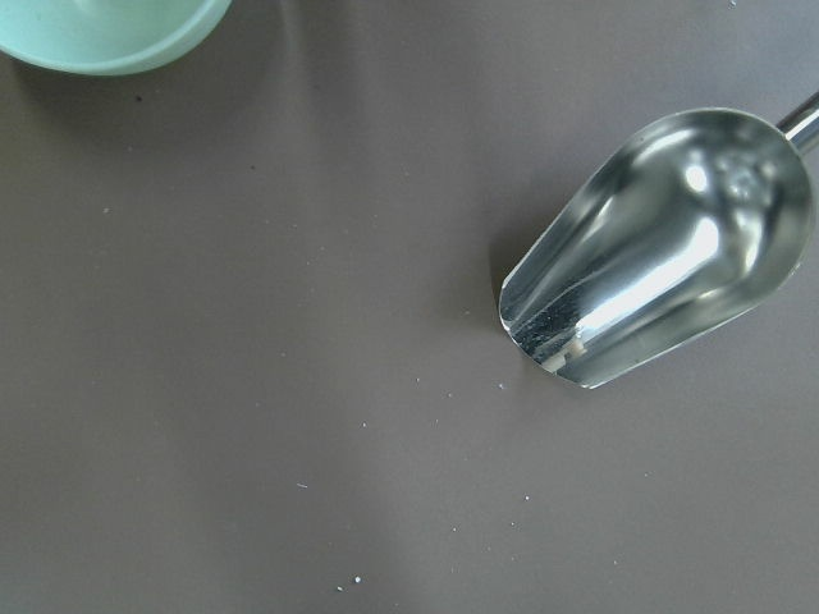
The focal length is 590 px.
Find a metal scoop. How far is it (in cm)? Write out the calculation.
Location: (666, 255)
Edge pixels: (627, 142), (719, 325)
Span in pixels = sqrt((719 - 627)^2 + (325 - 142)^2) = 205 px
Physical span ≈ 9.9 cm
Distance from the camera = focal length * physical span / span in pixels = 590 * 9.9 / 205 = 28.5 cm
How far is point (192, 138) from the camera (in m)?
0.30
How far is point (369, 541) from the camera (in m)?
0.32
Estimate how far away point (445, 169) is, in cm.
29.8
